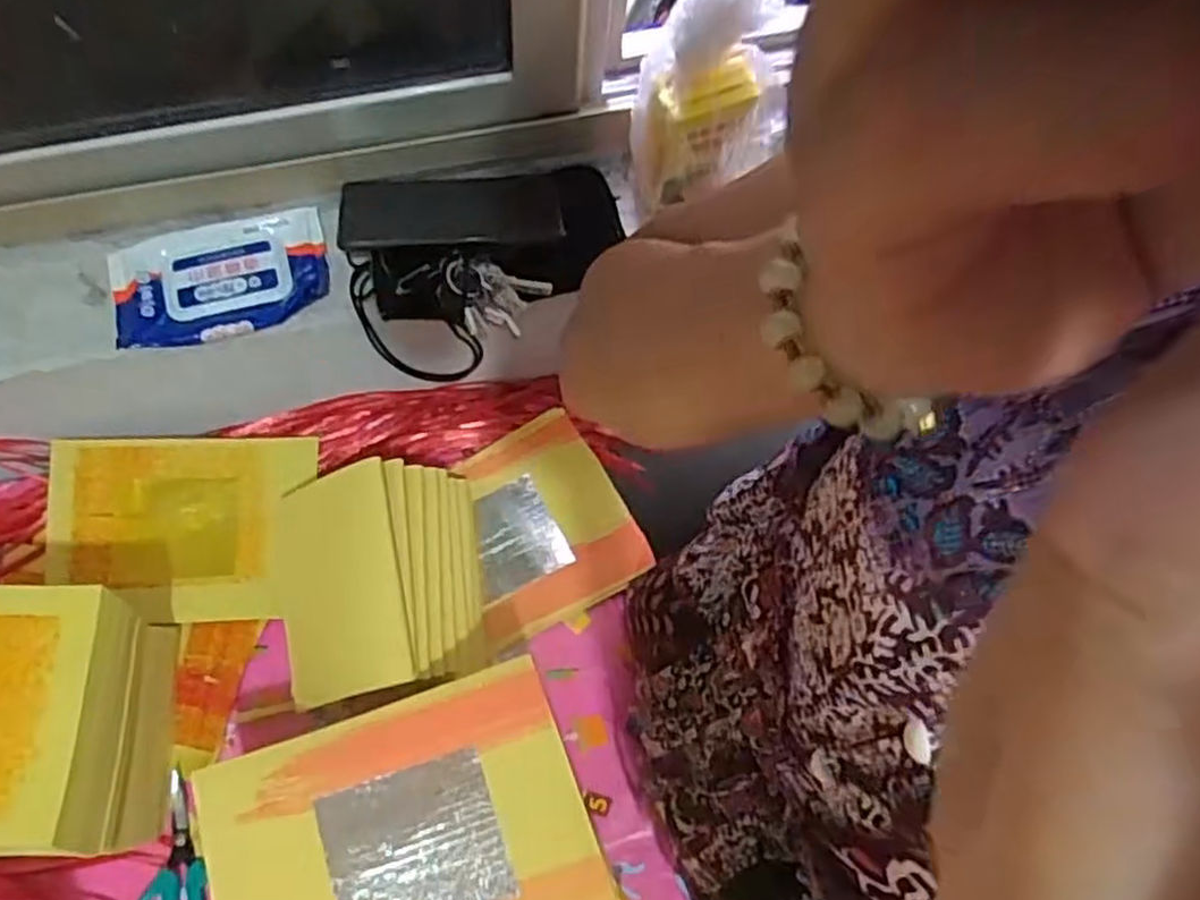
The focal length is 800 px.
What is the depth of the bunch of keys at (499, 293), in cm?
60.8
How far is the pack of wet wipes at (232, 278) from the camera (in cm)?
63.7
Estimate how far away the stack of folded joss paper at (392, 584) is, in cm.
61.4
